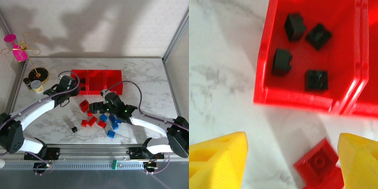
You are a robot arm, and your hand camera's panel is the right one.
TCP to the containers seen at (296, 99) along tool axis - 4.2 in
